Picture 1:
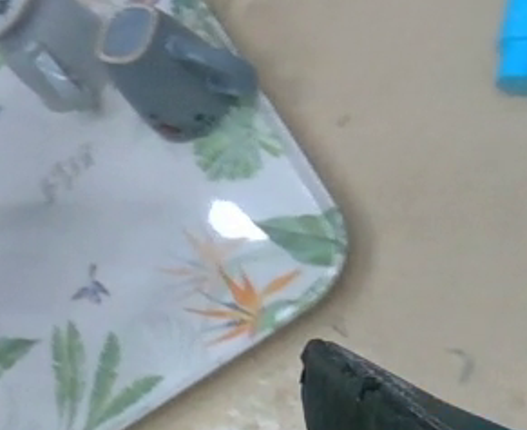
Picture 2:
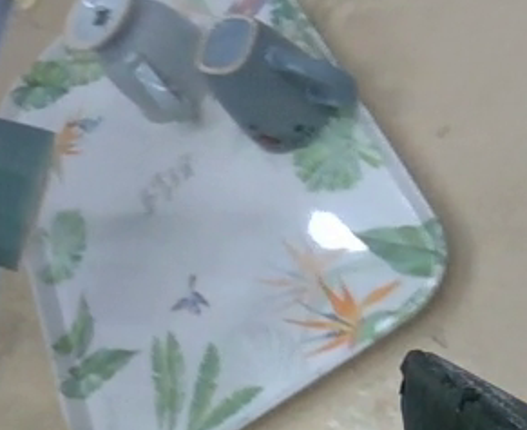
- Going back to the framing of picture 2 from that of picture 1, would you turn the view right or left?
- left
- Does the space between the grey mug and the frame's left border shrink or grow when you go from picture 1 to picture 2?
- grow
